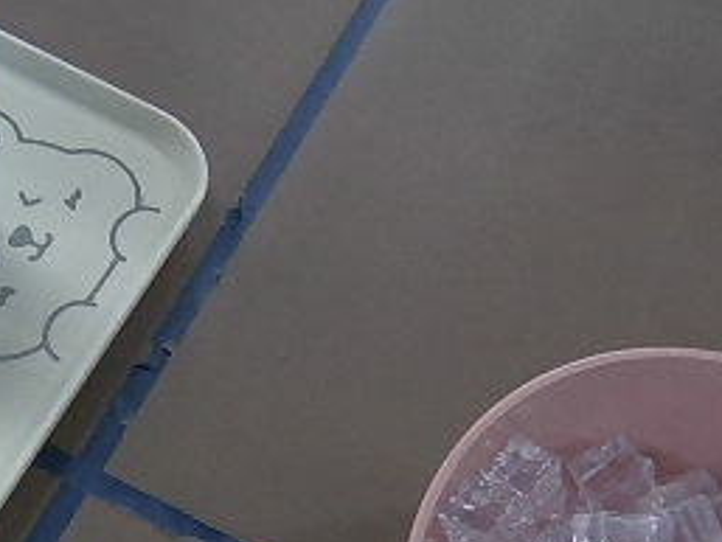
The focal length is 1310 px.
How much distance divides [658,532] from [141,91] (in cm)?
27.2

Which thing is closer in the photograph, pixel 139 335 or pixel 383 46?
pixel 139 335

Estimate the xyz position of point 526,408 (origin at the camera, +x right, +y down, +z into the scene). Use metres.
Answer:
(0.049, 0.041, 0.388)

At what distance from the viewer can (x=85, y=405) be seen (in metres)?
0.449

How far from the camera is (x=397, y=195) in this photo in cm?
53.8

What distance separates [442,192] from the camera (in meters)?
0.545

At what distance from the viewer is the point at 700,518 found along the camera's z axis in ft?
1.341

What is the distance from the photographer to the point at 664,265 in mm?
552

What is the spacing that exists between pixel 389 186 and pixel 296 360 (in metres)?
0.096

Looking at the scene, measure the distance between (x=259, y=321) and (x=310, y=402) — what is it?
0.038 metres

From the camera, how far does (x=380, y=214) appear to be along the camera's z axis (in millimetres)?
530

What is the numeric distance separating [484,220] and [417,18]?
0.111 m

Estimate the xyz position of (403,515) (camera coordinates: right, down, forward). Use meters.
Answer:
(0.015, 0.086, 0.455)

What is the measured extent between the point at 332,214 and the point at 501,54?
0.127 metres

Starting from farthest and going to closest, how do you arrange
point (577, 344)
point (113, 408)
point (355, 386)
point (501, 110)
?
point (501, 110), point (577, 344), point (355, 386), point (113, 408)

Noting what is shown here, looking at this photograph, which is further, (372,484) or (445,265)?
(445,265)

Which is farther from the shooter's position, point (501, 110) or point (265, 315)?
point (501, 110)

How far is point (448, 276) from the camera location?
0.521 metres

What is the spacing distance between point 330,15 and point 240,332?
17.2cm

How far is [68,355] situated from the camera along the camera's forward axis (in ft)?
1.497

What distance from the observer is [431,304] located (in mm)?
511

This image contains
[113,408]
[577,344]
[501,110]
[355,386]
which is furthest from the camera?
[501,110]

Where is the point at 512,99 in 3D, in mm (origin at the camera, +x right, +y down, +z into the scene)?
(66, -74, 585)
